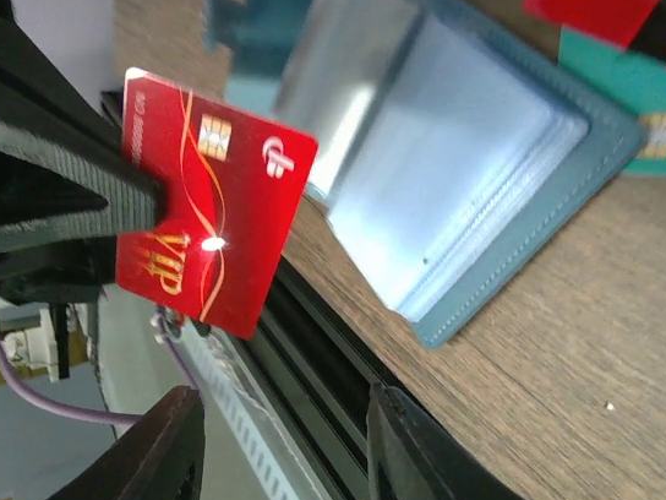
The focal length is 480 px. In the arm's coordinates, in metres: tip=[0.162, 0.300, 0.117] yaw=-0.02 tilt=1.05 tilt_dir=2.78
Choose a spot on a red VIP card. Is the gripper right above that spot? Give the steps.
Red VIP card: at (213, 226)
Spot straight below the gripper: (567, 329)
Error right in the picture ≈ -0.061 m
Error up in the picture ≈ 0.033 m
Picture right, in the arm's axes = (cos(yaw), sin(yaw)) = (cos(-0.02), sin(-0.02)) = (1.000, -0.020)
Picture up, in the arm's axes = (-sin(yaw), cos(yaw)) = (0.020, 1.000)
Move = error right × picture right + error up × picture up = -0.061 × (1.000, -0.020) + 0.033 × (0.020, 1.000) = (-0.060, 0.034) m
New position = tip + move = (0.162, 0.300) + (-0.060, 0.034) = (0.102, 0.334) m
Length of the move = √((-0.060)² + 0.034²) = 0.069 m
Lined up (within 0.02 m)? 0.069 ≥ 0.02, so no
